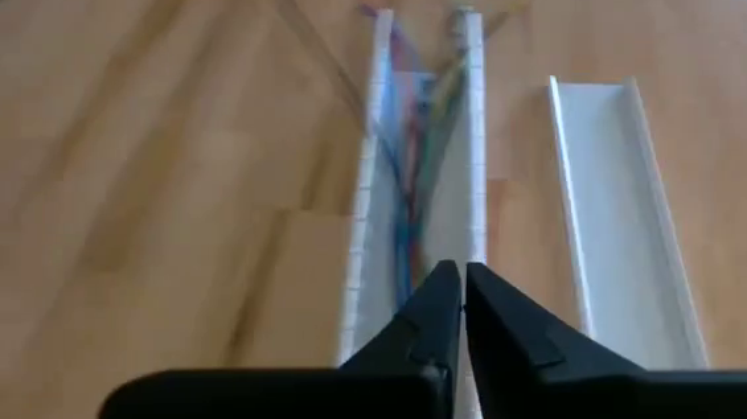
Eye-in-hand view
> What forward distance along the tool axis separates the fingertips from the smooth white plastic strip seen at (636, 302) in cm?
Approx. 8.0 cm.
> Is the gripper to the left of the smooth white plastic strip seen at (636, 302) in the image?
Yes.
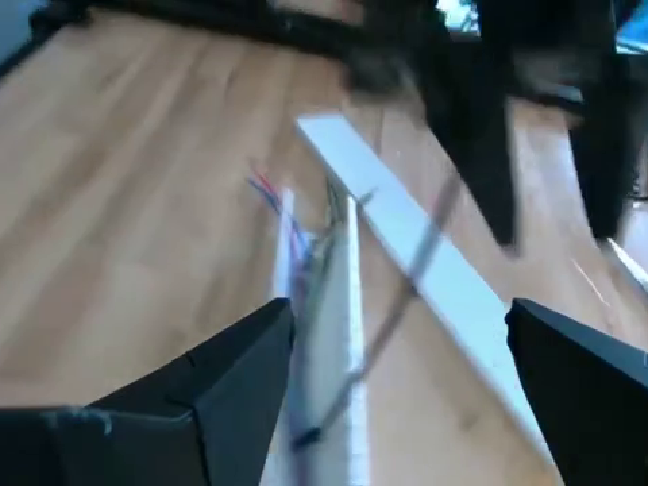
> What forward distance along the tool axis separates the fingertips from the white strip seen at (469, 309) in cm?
Approx. 20.7 cm.
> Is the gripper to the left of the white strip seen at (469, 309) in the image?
Yes.
